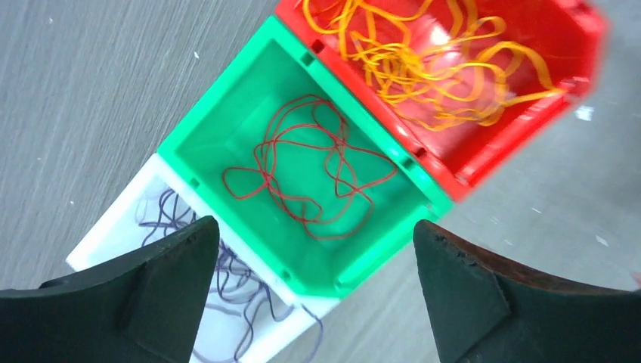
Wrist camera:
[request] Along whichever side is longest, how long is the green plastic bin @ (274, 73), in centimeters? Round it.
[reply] Roughly 18 cm
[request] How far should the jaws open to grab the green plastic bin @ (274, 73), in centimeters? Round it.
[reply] Roughly 12 cm
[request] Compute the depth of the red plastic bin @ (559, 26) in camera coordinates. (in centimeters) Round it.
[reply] Roughly 19 cm
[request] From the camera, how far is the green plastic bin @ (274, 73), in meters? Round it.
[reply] Roughly 0.25 m
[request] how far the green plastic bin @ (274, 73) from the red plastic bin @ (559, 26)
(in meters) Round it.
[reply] Roughly 0.18 m
